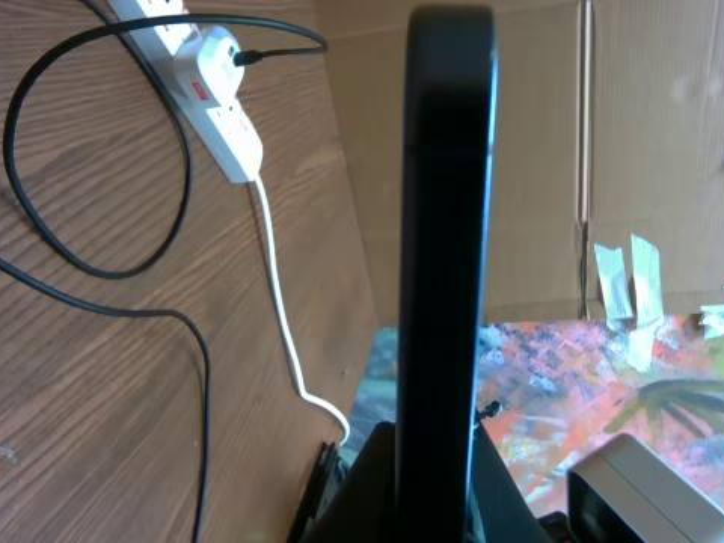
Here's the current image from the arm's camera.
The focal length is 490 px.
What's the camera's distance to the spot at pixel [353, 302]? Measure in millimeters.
about 911 millimeters

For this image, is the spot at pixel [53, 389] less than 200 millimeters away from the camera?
no

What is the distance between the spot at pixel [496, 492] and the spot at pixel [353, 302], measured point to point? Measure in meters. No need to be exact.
about 0.85 meters

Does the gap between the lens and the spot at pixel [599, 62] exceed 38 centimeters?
yes

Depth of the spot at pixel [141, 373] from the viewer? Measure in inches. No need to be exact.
about 15 inches

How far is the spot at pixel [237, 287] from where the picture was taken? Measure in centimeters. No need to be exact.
about 53 centimeters

